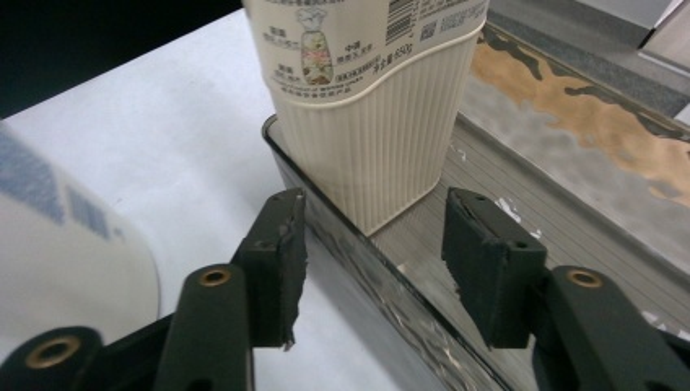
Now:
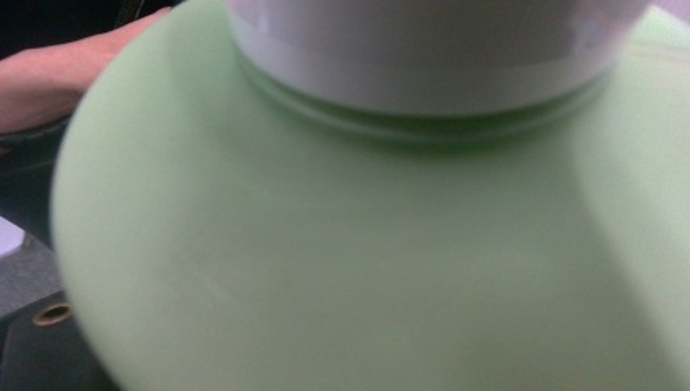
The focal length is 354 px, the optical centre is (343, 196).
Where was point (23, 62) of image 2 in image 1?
out of view
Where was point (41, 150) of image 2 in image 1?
out of view
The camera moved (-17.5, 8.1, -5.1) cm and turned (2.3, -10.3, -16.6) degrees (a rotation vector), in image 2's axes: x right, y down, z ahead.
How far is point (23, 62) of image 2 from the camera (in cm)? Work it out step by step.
Match in image 1: out of view, so can't triangulate
Depth by eye ≈ 28.0 cm
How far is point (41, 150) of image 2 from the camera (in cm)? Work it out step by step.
Match in image 1: out of view, so can't triangulate
Depth by eye ≈ 28.8 cm
